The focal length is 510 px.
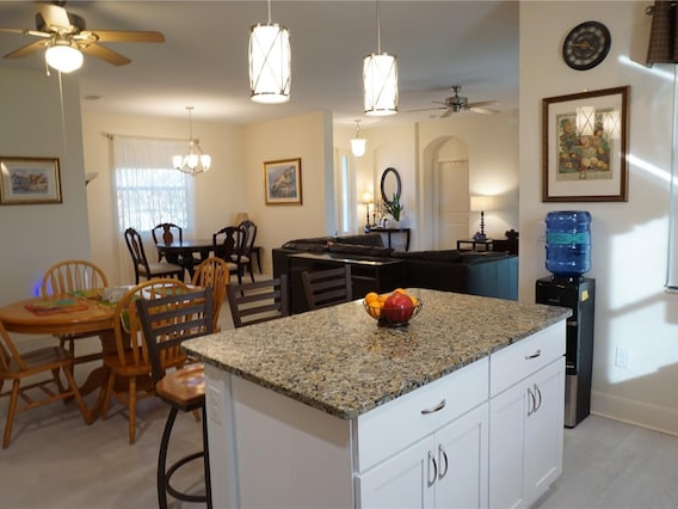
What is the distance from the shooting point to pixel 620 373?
2.96 m

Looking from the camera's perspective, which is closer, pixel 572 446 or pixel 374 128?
pixel 572 446

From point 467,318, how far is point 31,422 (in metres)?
2.75

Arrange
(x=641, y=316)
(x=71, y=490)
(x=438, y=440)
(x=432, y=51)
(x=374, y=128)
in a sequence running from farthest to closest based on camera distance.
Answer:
(x=374, y=128) → (x=432, y=51) → (x=641, y=316) → (x=71, y=490) → (x=438, y=440)

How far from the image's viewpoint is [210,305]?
2.40 metres

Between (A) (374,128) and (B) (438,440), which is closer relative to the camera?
(B) (438,440)

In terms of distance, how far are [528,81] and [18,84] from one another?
176 inches

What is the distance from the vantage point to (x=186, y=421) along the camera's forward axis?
3056 millimetres

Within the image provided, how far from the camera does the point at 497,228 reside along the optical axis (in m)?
8.26

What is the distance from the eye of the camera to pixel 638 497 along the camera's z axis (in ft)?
7.21

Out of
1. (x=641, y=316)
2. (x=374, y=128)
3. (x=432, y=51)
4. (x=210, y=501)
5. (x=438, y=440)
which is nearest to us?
(x=438, y=440)

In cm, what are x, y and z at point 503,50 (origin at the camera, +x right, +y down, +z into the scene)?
(148, -184, 455)

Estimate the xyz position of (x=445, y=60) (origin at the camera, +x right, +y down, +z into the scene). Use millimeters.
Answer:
(1019, -1849, 4818)

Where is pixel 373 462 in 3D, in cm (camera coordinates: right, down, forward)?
(9, 53, 129)

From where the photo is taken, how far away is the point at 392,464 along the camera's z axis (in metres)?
1.33

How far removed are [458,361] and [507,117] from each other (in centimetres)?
727

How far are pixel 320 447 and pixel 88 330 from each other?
6.60 feet

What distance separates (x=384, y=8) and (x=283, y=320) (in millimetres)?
2443

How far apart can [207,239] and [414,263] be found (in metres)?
4.47

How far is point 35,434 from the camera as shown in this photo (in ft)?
9.76

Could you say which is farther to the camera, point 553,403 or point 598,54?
point 598,54

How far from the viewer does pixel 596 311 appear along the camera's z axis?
3.01 meters

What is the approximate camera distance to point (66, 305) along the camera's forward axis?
10.3 feet
